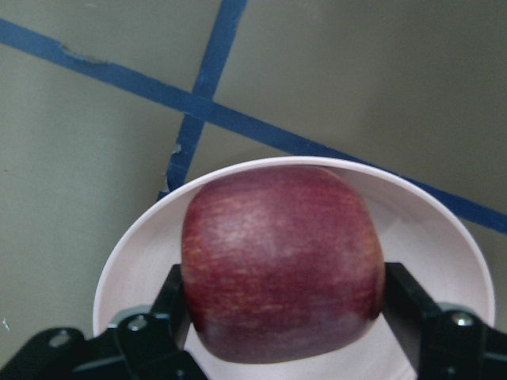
How wide should I open the fingers to get around the dark red apple in m? About 0.066 m
depth of the dark red apple
Use m. About 0.112 m
